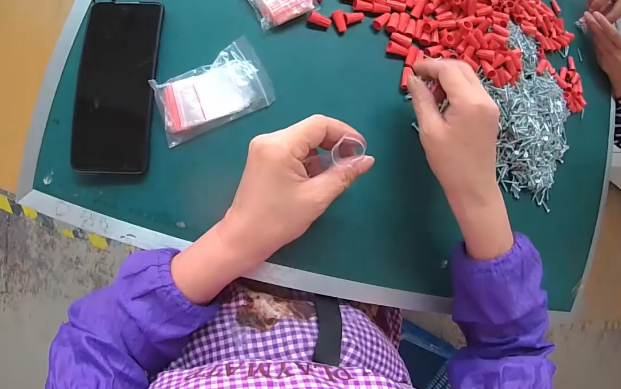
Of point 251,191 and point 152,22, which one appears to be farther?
point 152,22

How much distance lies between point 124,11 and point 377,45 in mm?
255

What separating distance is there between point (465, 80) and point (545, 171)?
0.245m

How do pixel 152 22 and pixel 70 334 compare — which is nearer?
pixel 70 334

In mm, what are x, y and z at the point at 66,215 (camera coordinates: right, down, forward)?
(-231, 21, 274)

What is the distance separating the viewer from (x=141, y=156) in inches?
11.02

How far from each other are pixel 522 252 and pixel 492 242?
0.034 metres

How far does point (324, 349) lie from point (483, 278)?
0.152 m

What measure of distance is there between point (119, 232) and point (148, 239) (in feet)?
0.096

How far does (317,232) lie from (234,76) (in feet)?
0.524

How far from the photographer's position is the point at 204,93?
285mm

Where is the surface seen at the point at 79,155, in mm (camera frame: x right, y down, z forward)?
(-205, -34, 263)

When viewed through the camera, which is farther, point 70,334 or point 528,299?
point 528,299

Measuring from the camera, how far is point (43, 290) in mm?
936

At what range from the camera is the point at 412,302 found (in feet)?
1.264

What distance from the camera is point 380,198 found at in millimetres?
340

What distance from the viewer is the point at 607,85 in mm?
442

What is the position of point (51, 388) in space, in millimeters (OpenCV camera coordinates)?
(-203, 155, 188)

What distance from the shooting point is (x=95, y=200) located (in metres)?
0.283

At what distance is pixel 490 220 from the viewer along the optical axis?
0.271 meters

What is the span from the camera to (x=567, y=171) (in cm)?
41.1
